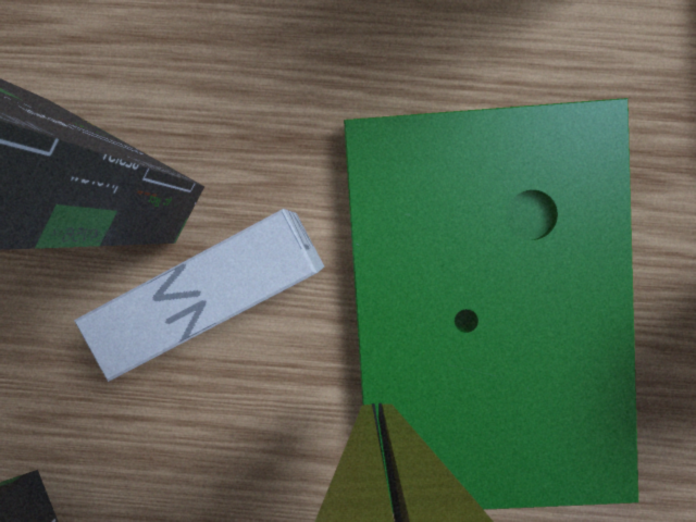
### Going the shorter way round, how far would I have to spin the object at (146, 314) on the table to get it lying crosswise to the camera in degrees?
28°

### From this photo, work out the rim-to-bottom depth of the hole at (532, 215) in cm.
0.3 centimeters

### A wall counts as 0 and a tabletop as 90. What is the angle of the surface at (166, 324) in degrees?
90°

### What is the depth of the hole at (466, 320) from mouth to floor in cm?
0.8 centimeters

